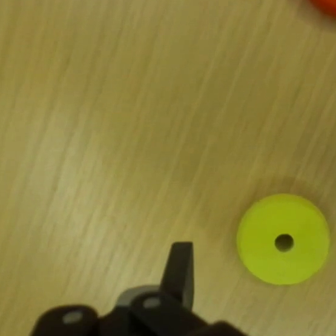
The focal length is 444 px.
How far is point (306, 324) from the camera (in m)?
0.193
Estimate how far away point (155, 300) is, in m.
0.115
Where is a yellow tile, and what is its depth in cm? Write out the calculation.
Position in the image: (284, 263)
Opposite edges: (236, 239), (330, 239)
Span in pixels = 330 - 236 = 94 px
True span ≈ 3.6 cm
Distance from the camera = focal length * true span / span in pixels = 444 * 3.6 / 94 = 17.0 cm
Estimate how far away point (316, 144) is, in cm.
17.3
